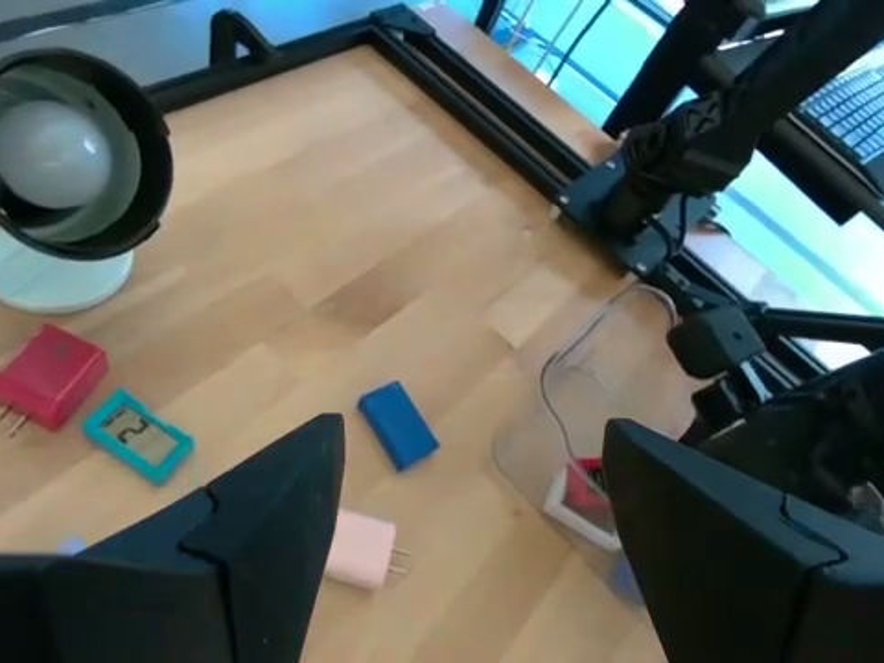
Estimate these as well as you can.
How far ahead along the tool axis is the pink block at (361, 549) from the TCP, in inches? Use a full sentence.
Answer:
Projected onto the approach axis, the distance from the fingertips to the pink block at (361, 549) comes to 9 inches.
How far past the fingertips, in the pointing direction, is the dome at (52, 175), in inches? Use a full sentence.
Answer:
Measured along the approach axis, the fingertips are short of the dome at (52, 175) by 9 inches.
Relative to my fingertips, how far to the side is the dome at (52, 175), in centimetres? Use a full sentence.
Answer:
To line the gripper up with the dome at (52, 175), it needs to move 21 centimetres left.
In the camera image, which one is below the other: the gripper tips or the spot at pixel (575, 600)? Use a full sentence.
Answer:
The spot at pixel (575, 600) appears below the gripper tips in the camera image.
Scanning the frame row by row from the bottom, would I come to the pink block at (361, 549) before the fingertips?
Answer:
Yes.
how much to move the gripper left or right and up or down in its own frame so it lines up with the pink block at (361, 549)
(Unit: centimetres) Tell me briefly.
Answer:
Go 5 centimetres left and 20 centimetres down.
